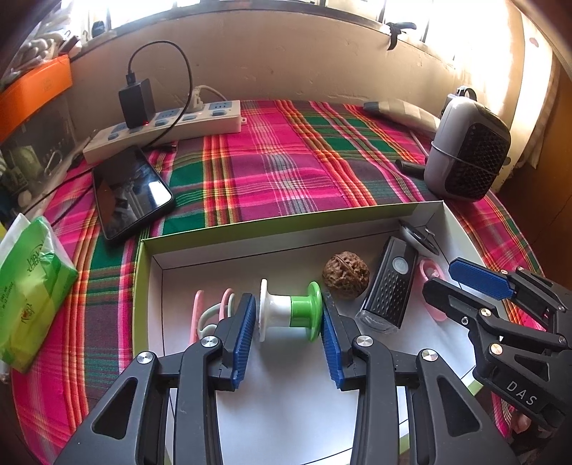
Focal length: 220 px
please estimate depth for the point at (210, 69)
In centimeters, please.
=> 30.1cm
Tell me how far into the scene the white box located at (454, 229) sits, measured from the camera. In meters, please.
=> 0.153m
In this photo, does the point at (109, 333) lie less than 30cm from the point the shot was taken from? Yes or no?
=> yes
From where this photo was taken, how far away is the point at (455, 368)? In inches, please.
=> 4.3in
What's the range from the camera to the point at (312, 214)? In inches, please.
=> 5.3in
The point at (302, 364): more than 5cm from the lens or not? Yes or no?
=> yes
